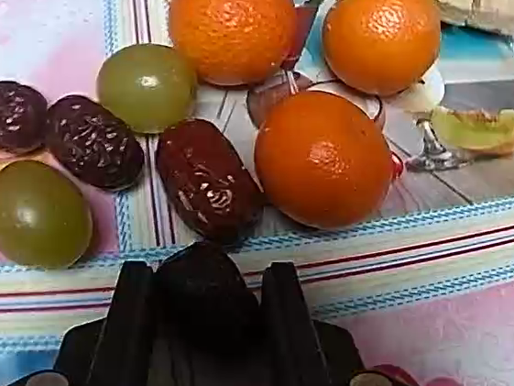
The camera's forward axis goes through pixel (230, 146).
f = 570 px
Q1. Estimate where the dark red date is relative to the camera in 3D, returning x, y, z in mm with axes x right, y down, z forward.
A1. (0, 33, 112)

